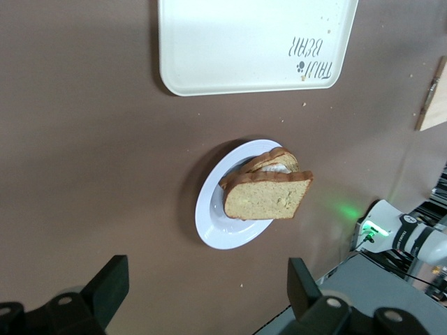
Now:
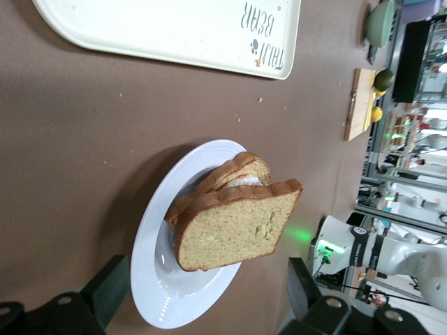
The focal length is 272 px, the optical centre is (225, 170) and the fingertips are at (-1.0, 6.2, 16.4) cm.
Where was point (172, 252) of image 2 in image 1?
[222, 205]
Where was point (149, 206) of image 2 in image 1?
[209, 176]
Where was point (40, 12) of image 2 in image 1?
[163, 81]
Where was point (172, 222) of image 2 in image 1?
[223, 187]
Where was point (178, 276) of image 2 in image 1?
[225, 220]
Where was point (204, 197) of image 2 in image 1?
[243, 175]
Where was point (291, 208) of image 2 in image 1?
[304, 190]
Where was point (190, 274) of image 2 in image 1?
[233, 220]
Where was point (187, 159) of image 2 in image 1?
[234, 152]
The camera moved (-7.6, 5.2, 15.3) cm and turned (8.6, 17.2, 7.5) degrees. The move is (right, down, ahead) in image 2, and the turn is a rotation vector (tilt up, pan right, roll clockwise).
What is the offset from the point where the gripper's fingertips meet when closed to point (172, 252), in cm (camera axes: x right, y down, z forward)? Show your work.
In image 1: (222, 205)
Lens distortion: small
Without the rotation = (222, 205) rotated by (-8.6, -17.2, -7.5) degrees = (144, 256)
Parallax in x = 144 - 172 = -28 px
Pixels from centre = 144 - 225 = -81 px
Depth = (focal length * move right - pixels from centre * move ahead) / parallax = (272 * (-7.6) - (-81) * 15.3) / (-28) = (-2067.2 - (-1239.3)) / (-28) = -827.9 / (-28) = 29.6 cm
Right of the camera = (x - centre x) * depth / focal length = (172 - 225) * 29.6 / 272 = -5.8 cm
Down from the camera = (y - centre y) * depth / focal length = (252 - 170) * 29.6 / 272 = 8.9 cm
From the fingertips = (right, down, depth) - fingertips = (-5.8, 8.9, 29.6) - (-1.0, 6.2, 16.4) = (-4.8, 2.7, 13.2) cm
Between the fingers? no
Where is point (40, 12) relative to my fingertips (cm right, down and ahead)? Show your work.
In image 1: (163, 81)
Lens distortion: small
Without the rotation = (163, 81) rotated by (-8.6, -17.2, -7.5) degrees = (62, 131)
Parallax in y = 131 - 12 = 119 px
Pixels from centre = 131 - 170 = -39 px
Depth = (focal length * move down - pixels from centre * move ahead) / parallax = (272 * 5.2 - (-39) * 15.3) / 119 = (1414.4 - (-596.7)) / 119 = 2011.1 / 119 = 16.9 cm
Right of the camera = (x - centre x) * depth / focal length = (40 - 225) * 16.9 / 272 = -11.5 cm
Down from the camera = (y - centre y) * depth / focal length = (12 - 170) * 16.9 / 272 = -9.8 cm
From the fingertips = (right, down, depth) - fingertips = (-11.5, -9.8, 16.9) - (-1.0, 6.2, 16.4) = (-10.5, -16.0, 0.5) cm
Between the fingers? no
